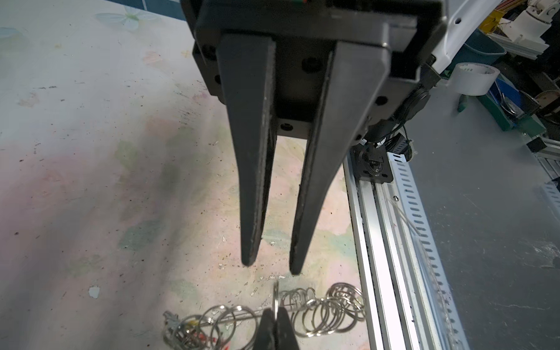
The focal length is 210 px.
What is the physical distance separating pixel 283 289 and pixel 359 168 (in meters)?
0.226

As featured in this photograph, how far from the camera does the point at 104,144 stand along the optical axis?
294 mm

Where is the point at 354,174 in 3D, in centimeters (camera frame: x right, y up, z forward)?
(12.7, -0.2, 37.2)

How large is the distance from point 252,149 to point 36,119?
40.2cm

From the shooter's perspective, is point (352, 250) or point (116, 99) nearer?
point (352, 250)

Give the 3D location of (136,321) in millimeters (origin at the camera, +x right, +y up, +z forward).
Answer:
(-145, -138, 197)

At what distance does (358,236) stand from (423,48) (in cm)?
27.5

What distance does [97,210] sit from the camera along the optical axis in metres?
0.246

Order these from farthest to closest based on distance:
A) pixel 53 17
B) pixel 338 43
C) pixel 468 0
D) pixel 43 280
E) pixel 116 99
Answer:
pixel 53 17 → pixel 116 99 → pixel 468 0 → pixel 43 280 → pixel 338 43

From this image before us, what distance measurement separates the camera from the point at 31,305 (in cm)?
18.5

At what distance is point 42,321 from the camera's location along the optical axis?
181 millimetres

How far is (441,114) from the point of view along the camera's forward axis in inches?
21.37

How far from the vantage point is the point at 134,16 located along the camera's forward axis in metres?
0.470

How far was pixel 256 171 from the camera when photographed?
71 mm

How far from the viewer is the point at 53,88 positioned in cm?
32.7

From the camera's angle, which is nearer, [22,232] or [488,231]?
[22,232]

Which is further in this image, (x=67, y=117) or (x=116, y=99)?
(x=116, y=99)

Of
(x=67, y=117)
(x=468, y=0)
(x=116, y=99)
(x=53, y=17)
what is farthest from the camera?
(x=53, y=17)

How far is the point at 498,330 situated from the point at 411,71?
15.50 inches

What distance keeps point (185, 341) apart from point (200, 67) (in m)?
0.233

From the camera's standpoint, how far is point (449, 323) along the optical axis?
0.272m

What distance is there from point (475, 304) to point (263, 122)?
0.406 metres

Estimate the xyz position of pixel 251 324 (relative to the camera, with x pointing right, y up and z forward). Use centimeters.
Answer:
(-3.2, -15.3, 21.8)
